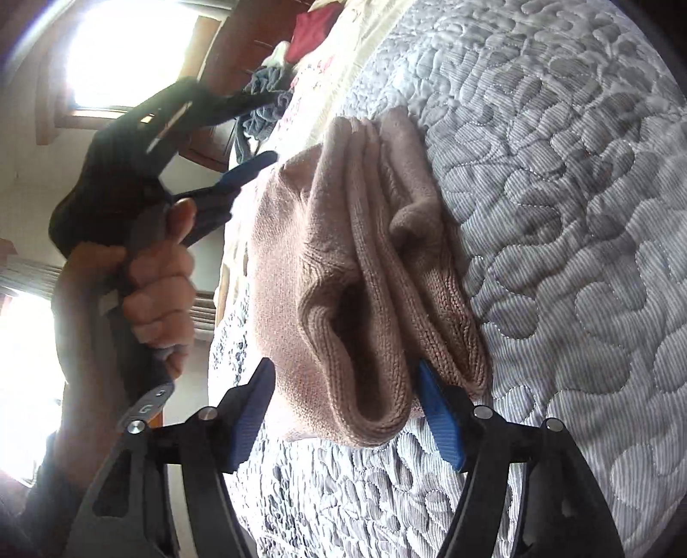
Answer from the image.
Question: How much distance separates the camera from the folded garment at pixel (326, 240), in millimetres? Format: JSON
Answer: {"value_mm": 158}

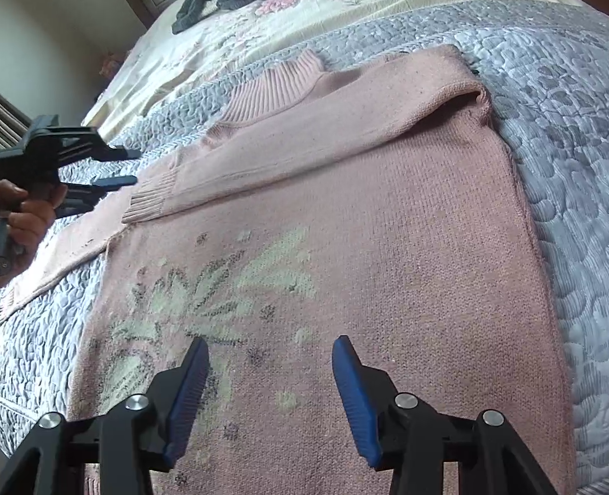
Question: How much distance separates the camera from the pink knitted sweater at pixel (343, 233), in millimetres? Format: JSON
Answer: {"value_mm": 225}

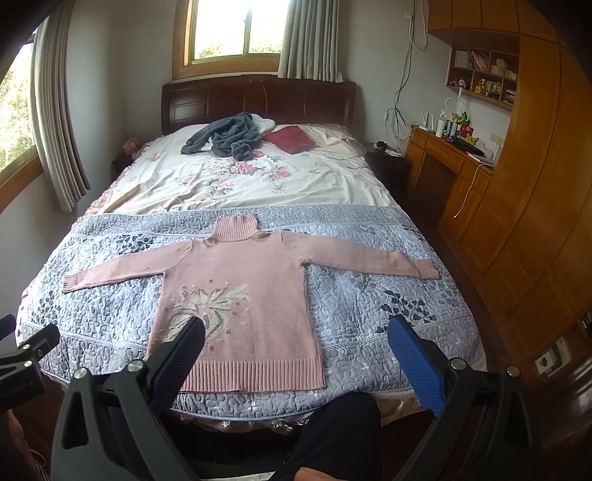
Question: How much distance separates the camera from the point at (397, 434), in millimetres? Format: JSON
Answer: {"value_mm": 663}

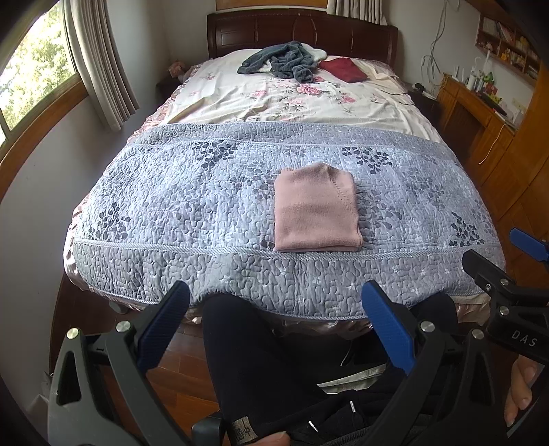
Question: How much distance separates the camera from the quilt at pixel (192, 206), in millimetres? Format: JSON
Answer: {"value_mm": 587}

